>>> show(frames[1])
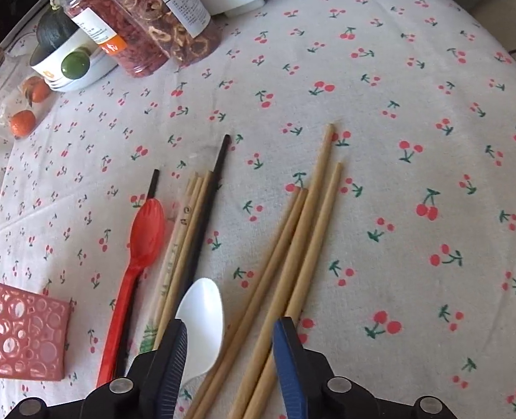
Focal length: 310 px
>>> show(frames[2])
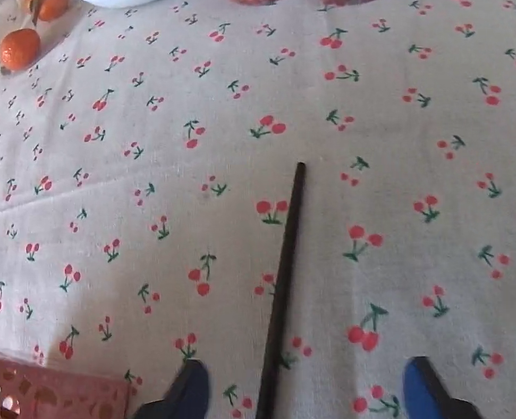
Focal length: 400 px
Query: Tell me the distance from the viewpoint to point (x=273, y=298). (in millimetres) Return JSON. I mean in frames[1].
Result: {"estimate_mm": 154}
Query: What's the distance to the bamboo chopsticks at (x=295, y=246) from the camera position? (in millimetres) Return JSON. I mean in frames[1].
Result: {"estimate_mm": 161}
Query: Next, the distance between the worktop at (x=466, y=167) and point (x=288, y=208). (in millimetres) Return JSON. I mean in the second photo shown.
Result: {"estimate_mm": 79}
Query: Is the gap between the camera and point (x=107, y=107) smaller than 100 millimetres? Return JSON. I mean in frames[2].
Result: {"estimate": false}
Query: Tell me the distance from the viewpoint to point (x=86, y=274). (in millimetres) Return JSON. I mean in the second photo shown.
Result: {"estimate_mm": 194}
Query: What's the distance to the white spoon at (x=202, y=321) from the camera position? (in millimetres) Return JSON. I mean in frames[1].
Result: {"estimate_mm": 153}
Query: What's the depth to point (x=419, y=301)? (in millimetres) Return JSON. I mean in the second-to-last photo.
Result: {"estimate_mm": 131}
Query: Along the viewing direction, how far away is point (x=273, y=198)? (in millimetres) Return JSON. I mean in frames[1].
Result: {"estimate_mm": 183}
